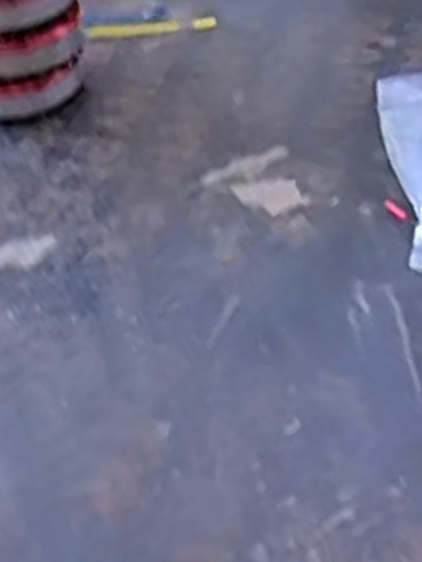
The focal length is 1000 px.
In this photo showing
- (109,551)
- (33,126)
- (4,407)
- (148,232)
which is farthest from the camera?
(33,126)

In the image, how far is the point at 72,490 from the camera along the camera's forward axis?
1.451ft

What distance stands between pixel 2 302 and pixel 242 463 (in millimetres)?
161

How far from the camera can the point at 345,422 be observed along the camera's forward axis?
1.506 feet

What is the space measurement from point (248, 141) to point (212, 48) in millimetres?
113

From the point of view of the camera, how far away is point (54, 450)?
0.459 m

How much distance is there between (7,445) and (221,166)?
0.217 meters

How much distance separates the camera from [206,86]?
65.6cm

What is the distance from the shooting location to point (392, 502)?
0.427m

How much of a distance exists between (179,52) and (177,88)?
44 millimetres

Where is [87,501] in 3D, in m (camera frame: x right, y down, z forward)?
(-0.052, 0.093, 0.439)

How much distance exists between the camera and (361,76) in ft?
2.129

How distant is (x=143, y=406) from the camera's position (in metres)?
0.473

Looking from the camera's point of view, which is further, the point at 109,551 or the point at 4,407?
the point at 4,407

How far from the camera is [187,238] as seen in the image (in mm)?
550

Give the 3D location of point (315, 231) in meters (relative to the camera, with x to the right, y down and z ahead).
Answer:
(0.058, -0.027, 0.548)

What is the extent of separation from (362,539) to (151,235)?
0.212 metres

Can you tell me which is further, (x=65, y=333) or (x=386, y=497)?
(x=65, y=333)

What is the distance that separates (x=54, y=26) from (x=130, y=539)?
329 mm

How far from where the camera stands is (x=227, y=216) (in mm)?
560

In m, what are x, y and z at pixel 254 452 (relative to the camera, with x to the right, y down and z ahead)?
(0.019, 0.075, 0.450)

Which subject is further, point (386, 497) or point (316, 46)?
point (316, 46)

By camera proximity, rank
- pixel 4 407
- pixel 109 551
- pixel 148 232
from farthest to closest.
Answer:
pixel 148 232
pixel 4 407
pixel 109 551
